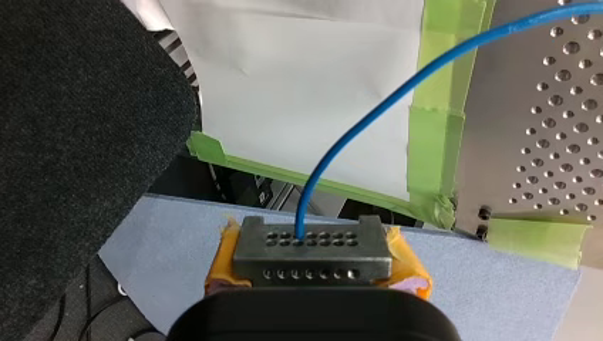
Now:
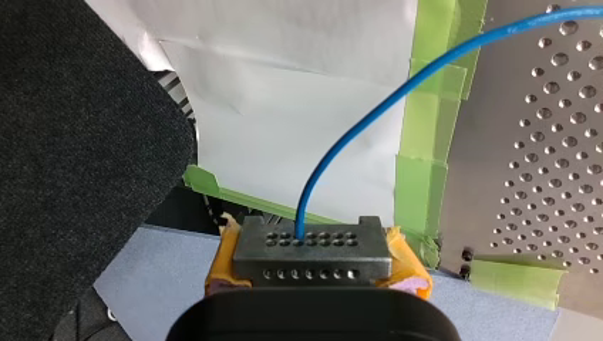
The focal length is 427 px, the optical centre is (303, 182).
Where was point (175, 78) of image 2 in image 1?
[176, 40]
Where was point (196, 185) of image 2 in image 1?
[202, 153]
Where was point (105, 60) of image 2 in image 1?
[102, 19]
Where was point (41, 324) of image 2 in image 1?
[47, 291]
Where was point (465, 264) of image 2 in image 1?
[482, 224]
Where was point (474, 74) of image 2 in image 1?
[494, 8]
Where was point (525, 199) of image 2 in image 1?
[548, 148]
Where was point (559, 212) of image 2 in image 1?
[584, 160]
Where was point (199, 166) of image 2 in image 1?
[204, 133]
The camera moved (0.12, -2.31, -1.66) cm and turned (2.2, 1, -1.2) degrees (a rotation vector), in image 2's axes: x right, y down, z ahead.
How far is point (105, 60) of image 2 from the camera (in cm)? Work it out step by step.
Same point in image 1: (102, 19)
Lens distortion: small
Corrected for the turn = (102, 19) rotated by (-2.2, -1, 1.2) degrees = (99, 32)
Disparity in y = 32 - 60 = -28 px
Pixels from centre = 32 - 182 = -150 px
Depth = (focal length * move down - pixels from centre * move ahead) / disparity = (427 * (-2.31) - (-150) * (-1.66)) / (-28) = (-986.37 - 249) / (-28) = -1235.37 / (-28) = 44.1 cm
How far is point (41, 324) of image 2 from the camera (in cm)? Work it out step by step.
Same point in image 1: (47, 291)
Lens distortion: small
Corrected for the turn = (47, 291) rotated by (-2.2, -1, 1.2) degrees = (32, 304)
Disparity in y = 304 - 324 = -20 px
Pixels from centre = 304 - 182 = 122 px
Depth = (focal length * move down - pixels from centre * move ahead) / disparity = (427 * (-2.31) - 122 * (-1.66)) / (-20) = (-986.37 - (-202.52)) / (-20) = -783.85 / (-20) = 39.2 cm
